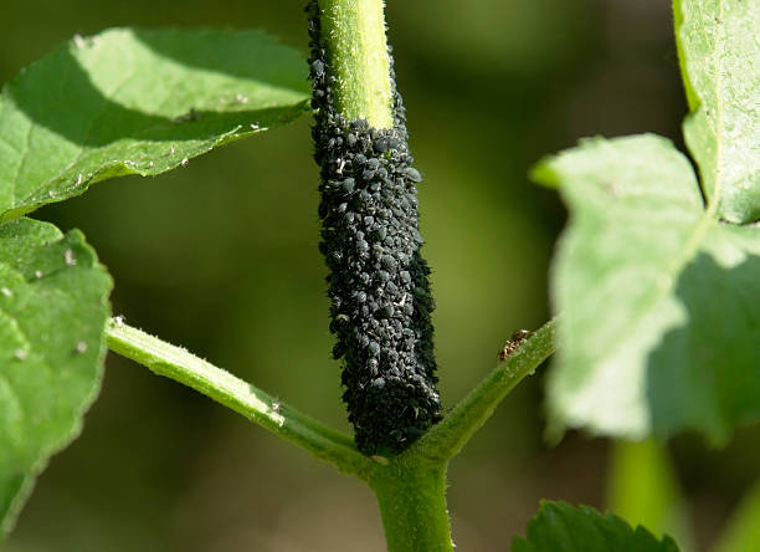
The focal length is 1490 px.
From where the picture was taken, the spot at (348, 271) is about 18cm away.
From the viewpoint of this photo, the pale green stem segment at (237, 397) is 18cm away.
In camera coordinates, the spot at (36, 93) has a depth of 21cm.
From the viewpoint, the spot at (266, 85) is farther than the spot at (380, 67) by approximately 3cm.
The 3D distance between the spot at (348, 271) and the pale green stem segment at (237, 397) comes to 2cm.
